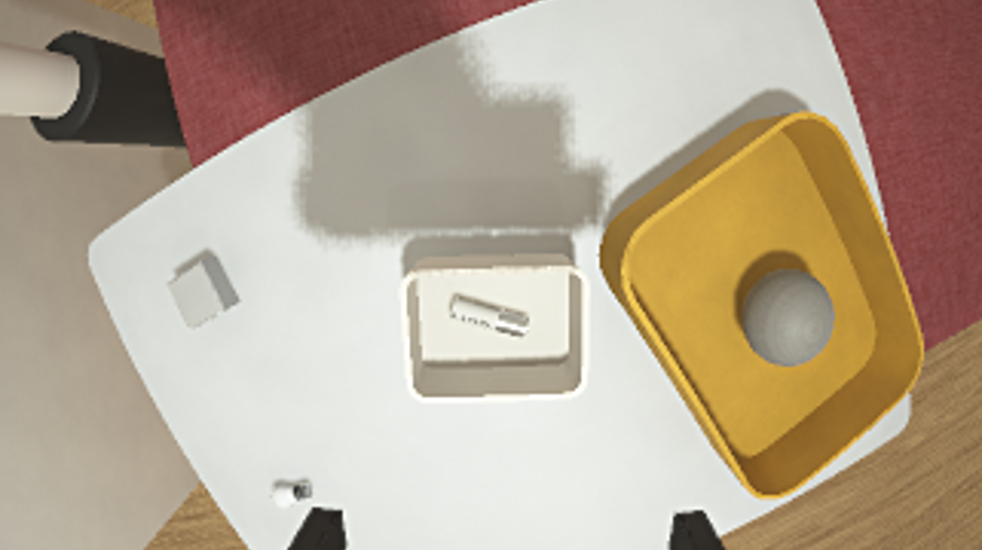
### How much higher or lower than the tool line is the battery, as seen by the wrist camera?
up by 0.2 inches

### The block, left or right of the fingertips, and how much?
left by 8.1 inches

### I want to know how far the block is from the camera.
12.5 inches

